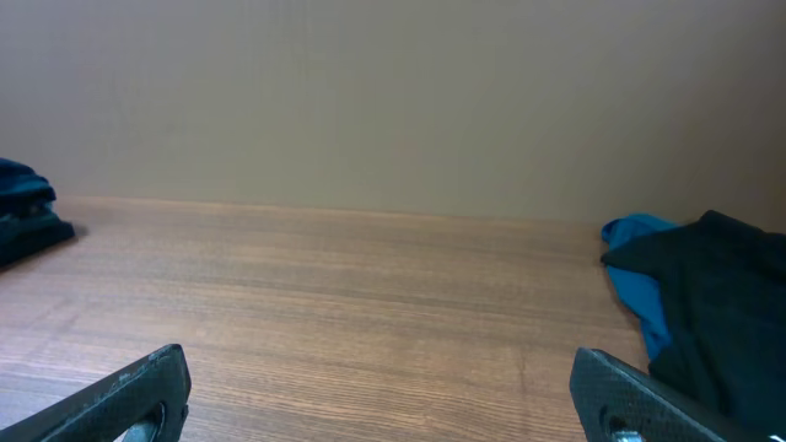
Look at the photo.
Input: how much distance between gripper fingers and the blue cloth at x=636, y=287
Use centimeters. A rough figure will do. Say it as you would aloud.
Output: Forty-three centimetres.
